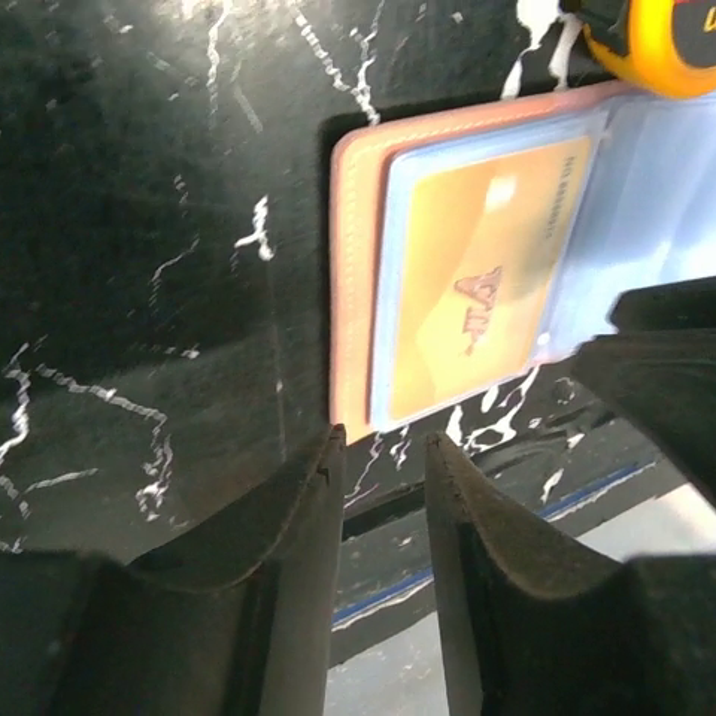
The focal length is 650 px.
**After spinning the image half a turn, is the yellow tape measure seen at column 677, row 45 on the right-hand side?**
no

**If objects are stored in an array ordered by image column, with index 0 at the left, which gets the last index: the gold-tan card seen at column 492, row 208 or the yellow tape measure seen at column 677, row 45?**
the yellow tape measure

